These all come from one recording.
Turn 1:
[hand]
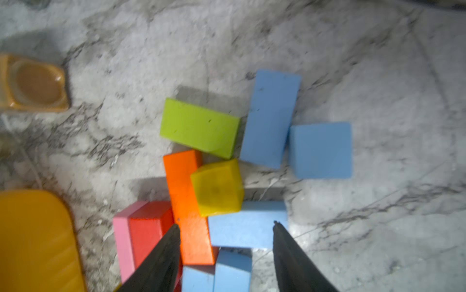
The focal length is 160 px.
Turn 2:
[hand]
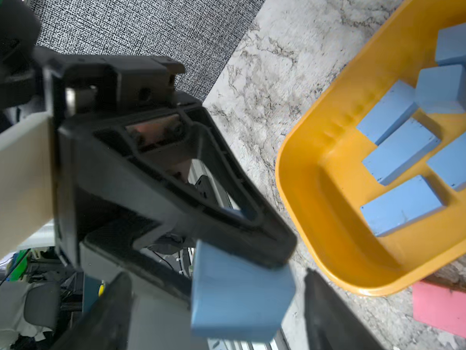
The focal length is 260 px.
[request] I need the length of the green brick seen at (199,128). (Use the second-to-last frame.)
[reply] 6.1 cm
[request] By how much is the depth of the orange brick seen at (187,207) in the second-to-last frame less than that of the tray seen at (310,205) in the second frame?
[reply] 15.8 cm
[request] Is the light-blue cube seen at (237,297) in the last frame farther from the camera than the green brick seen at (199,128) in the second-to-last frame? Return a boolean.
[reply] False
